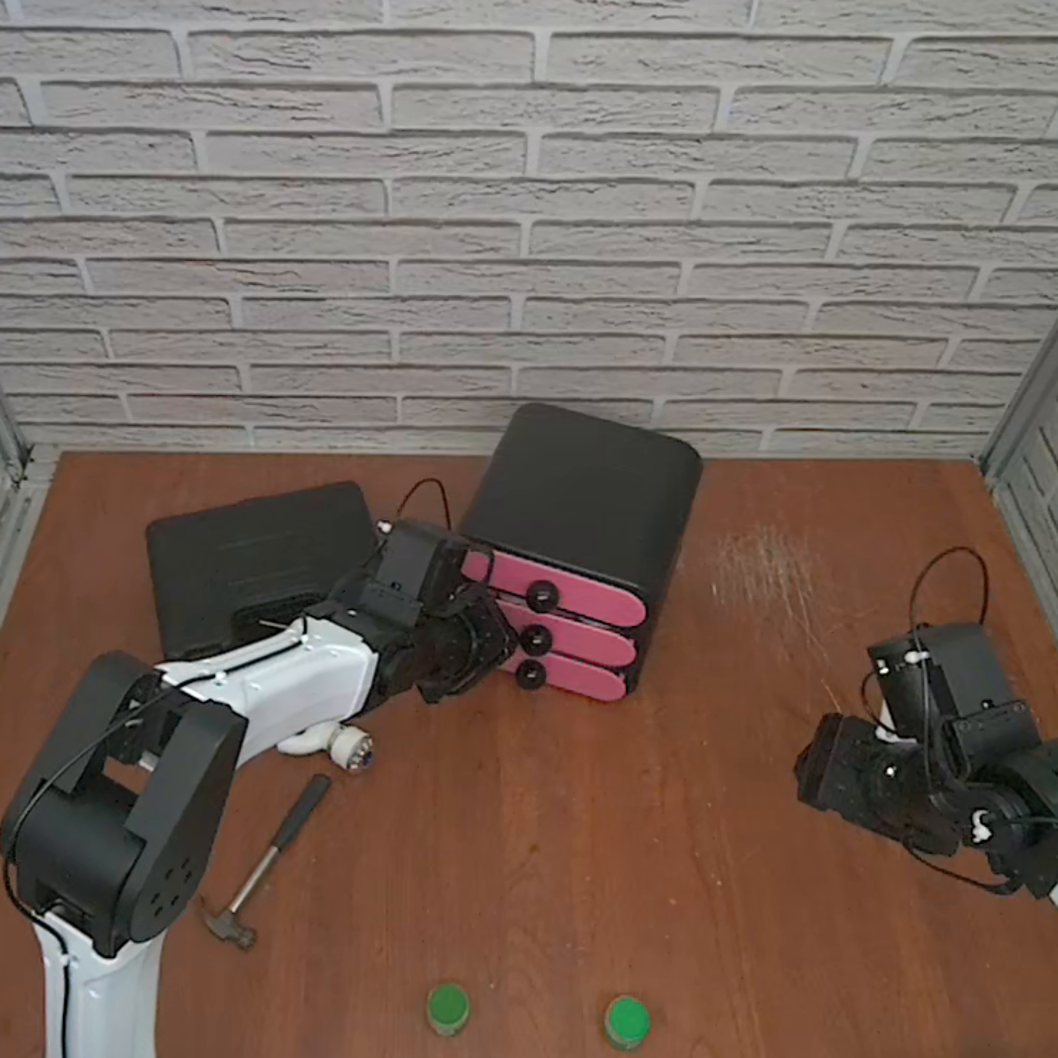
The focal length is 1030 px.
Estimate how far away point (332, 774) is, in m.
0.960
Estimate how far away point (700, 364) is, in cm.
116.8
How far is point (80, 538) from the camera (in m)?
1.152
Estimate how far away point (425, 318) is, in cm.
112.2
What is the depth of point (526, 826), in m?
0.942
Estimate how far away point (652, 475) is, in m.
0.997
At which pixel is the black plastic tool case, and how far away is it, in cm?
(234, 553), 107.0 cm
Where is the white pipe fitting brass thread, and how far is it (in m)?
(352, 746), 0.948 m
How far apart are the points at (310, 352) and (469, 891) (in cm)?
60.7
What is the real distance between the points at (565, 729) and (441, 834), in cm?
16.1
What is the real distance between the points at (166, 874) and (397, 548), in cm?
33.0
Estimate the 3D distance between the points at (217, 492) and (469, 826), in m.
0.514
